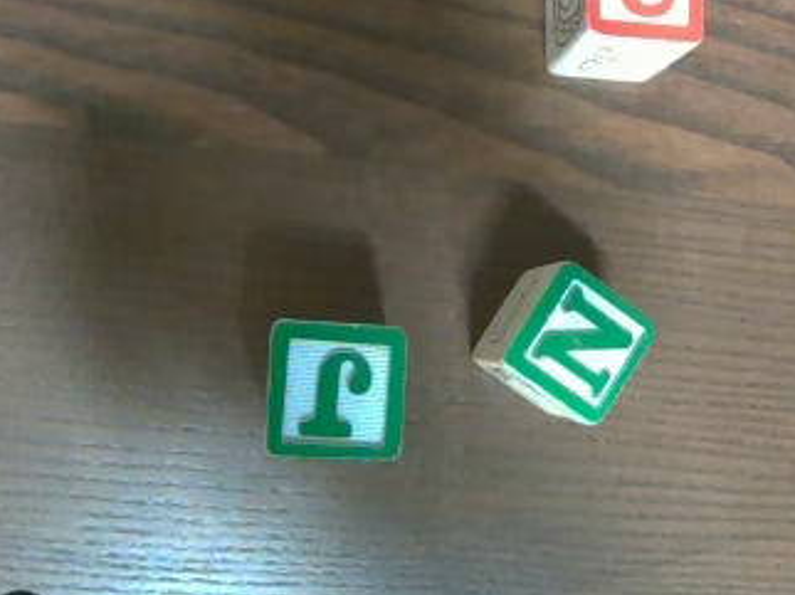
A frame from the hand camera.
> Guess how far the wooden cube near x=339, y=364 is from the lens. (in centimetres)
17.8 cm
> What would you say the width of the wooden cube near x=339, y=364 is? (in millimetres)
29 mm
